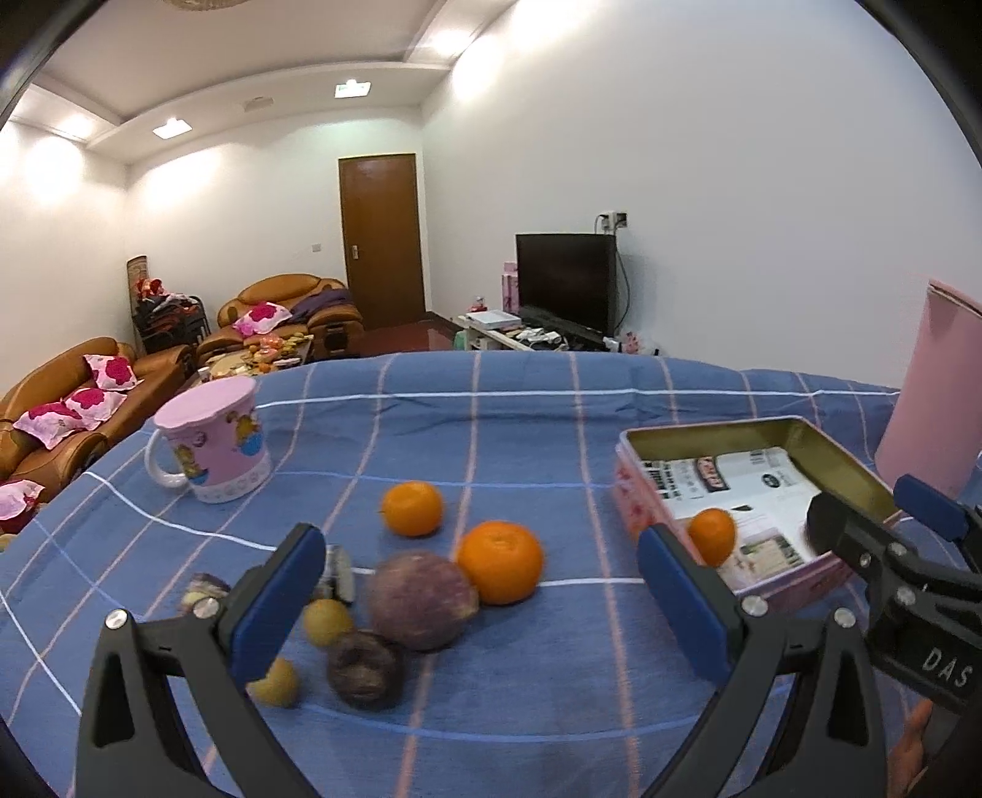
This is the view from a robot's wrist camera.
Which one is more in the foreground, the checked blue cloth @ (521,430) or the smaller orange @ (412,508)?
The smaller orange
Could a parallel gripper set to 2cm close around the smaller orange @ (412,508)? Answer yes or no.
No
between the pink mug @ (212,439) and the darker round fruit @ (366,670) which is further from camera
The pink mug
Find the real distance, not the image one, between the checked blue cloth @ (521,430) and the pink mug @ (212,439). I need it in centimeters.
25.6cm
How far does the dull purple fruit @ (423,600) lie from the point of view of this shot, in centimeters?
14.4cm
